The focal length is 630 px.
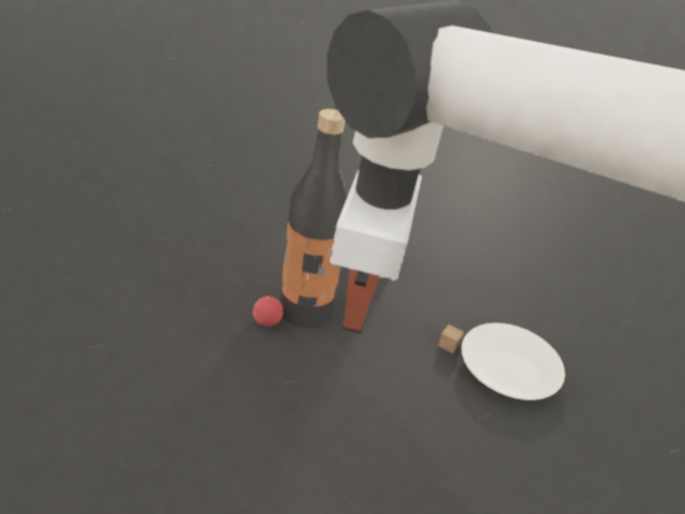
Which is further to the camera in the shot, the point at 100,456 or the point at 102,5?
the point at 102,5

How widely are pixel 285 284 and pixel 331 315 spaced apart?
8.7 cm

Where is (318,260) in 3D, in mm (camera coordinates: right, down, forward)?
(-30, 5, 806)

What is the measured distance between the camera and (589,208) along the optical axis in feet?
4.177

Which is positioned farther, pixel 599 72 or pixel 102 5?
pixel 102 5

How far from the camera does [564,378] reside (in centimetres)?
86.1

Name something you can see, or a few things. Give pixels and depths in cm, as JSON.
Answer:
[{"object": "ball", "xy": [268, 311], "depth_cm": 84.3}, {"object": "block", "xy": [451, 338], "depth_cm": 86.3}, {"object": "bottle", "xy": [315, 231], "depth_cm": 78.0}, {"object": "plate", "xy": [513, 361], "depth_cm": 87.0}]

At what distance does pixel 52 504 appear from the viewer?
62.6 cm

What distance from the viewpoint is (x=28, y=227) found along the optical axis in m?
0.973

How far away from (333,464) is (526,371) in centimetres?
31.4

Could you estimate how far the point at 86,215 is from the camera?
101.7 cm

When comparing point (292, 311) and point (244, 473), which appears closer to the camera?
point (244, 473)

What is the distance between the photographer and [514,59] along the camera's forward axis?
1.298 feet

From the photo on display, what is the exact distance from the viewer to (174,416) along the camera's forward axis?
28.70 inches

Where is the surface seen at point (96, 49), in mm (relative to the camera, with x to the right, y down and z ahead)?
(-605, -511, 1579)

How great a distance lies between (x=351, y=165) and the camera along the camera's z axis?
127.8 centimetres

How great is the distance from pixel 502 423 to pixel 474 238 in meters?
0.418

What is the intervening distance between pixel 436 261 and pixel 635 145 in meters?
0.706
